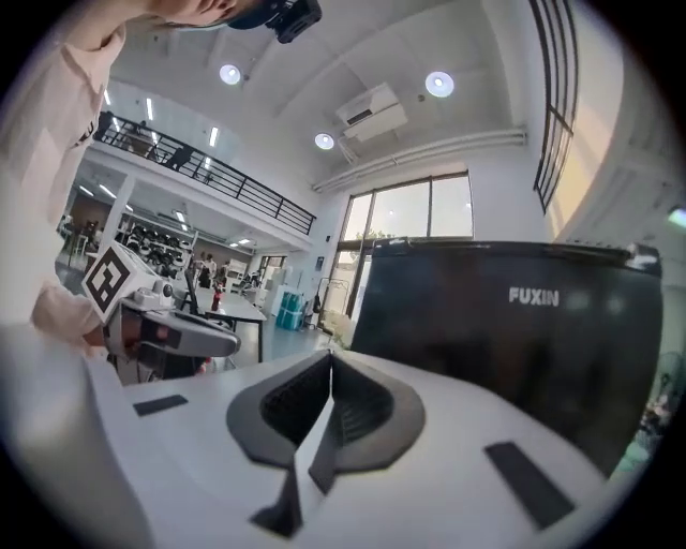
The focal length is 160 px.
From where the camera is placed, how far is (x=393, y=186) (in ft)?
13.97

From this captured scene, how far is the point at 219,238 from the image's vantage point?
6.13 m

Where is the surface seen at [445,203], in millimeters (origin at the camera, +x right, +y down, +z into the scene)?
(2593, -1583, 3119)

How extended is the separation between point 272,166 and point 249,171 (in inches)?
32.84

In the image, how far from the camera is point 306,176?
5.46 metres

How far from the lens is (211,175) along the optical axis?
356.3 centimetres

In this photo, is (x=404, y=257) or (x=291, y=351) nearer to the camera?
(x=404, y=257)

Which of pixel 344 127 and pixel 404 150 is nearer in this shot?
pixel 404 150

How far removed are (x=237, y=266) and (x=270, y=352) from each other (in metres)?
5.63

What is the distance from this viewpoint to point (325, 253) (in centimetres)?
503.8

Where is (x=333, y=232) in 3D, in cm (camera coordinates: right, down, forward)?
(3.8, -127.1, 506.5)

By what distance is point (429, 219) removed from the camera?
330.8cm

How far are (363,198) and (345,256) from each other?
6.792ft

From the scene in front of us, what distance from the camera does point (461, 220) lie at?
278.9 cm

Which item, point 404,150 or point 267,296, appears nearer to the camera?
point 404,150

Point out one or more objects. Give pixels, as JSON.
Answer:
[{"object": "fridge door", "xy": [515, 344]}]

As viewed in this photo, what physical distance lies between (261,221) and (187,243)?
2070 mm

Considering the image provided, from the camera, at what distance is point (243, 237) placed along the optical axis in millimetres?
5831
